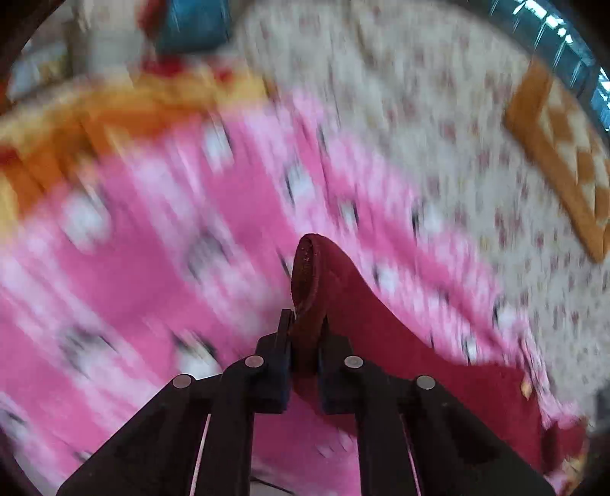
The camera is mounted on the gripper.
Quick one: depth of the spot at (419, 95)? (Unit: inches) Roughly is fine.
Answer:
11 in.
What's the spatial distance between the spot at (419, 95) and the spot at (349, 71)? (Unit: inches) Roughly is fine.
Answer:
5 in.
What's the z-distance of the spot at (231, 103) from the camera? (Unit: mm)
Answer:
230 mm.
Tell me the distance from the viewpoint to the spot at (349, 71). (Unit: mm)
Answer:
306 mm.
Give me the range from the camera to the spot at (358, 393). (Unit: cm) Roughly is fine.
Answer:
6 cm.
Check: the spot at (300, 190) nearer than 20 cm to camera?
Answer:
Nope.
